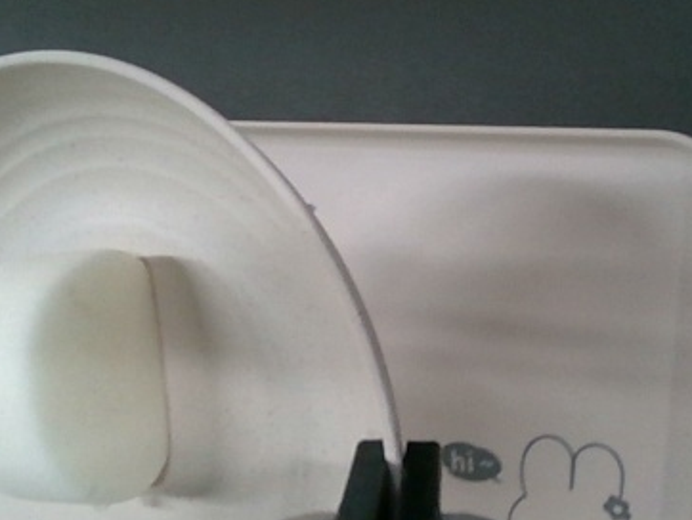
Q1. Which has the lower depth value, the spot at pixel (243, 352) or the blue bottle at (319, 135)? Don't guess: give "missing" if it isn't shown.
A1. missing

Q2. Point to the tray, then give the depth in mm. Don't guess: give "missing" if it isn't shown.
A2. (580, 291), 279 mm

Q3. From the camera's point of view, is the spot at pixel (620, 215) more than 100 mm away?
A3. Yes.

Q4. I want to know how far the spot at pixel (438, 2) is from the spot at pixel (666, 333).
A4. ~164 mm.

